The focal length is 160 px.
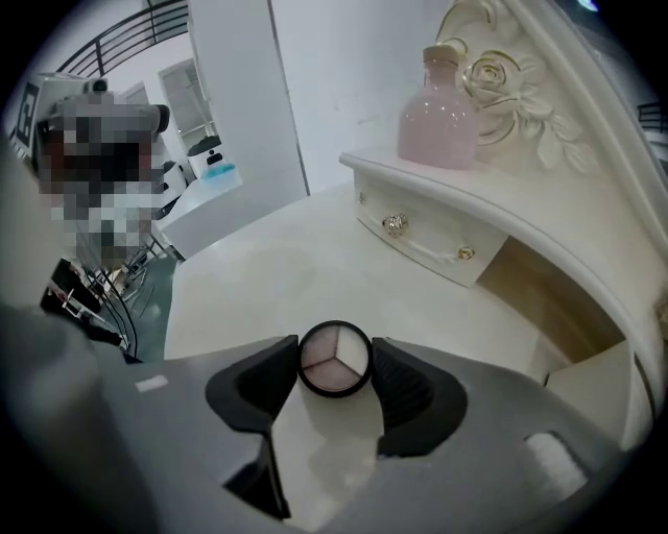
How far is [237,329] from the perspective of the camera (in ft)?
0.422

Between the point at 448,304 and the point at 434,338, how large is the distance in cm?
3.5

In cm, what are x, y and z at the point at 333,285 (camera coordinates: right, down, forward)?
(0.0, 2.1, 14.9)

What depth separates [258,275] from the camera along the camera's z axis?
0.170 metres

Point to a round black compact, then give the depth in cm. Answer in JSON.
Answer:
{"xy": [335, 359], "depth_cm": 9.1}

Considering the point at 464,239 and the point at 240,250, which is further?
the point at 240,250

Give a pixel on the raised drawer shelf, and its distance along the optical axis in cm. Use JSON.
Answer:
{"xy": [439, 225], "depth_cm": 11.3}

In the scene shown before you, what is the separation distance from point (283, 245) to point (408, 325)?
168 mm

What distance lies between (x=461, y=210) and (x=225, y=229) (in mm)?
767

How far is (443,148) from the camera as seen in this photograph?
97 mm

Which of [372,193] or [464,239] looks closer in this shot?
[464,239]

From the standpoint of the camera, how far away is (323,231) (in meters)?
0.207

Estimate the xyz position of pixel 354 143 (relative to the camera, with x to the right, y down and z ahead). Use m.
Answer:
(0.048, -0.279, 0.316)

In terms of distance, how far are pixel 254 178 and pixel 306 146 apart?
0.237m

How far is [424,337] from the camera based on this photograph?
0.345 feet

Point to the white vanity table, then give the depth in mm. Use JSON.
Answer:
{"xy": [304, 272], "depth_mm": 164}

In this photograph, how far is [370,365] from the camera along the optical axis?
0.288ft

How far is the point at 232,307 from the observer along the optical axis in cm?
14.6

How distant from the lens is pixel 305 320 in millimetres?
129

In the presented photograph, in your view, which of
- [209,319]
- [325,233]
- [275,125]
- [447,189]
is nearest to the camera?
[447,189]
